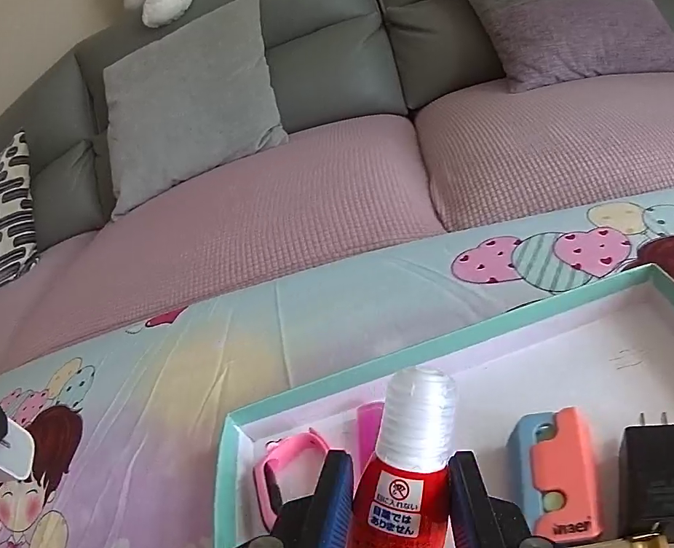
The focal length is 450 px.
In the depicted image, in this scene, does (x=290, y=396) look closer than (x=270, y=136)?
Yes

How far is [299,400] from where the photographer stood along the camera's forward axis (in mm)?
261

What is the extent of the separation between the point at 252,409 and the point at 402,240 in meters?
0.264

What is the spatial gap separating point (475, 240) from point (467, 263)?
3.2 centimetres

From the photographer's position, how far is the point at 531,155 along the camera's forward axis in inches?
18.65

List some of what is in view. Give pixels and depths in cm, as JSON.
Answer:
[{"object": "pink strap", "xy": [280, 459], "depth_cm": 24.4}, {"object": "teal-rimmed white tray", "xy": [532, 334], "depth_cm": 25.0}, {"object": "white cap", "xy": [417, 421], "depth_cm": 10.8}, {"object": "black adapter", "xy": [666, 479], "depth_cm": 13.4}, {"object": "blue-and-orange case", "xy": [554, 474], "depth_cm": 16.7}]

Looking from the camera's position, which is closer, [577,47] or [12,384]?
[12,384]

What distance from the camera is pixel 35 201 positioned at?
1.035 meters

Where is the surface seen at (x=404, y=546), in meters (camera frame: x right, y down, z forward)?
(0.016, 0.069, 0.098)

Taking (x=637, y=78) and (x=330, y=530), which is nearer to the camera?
(x=330, y=530)

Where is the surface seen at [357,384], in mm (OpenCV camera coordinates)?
(12, 65, 258)

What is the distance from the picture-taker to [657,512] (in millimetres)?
125

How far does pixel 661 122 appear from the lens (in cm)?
45.1

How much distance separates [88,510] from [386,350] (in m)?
0.264

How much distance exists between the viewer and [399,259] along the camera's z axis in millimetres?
384

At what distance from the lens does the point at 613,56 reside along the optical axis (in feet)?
2.083

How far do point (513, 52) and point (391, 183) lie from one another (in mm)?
387

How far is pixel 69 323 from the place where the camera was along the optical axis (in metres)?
0.581
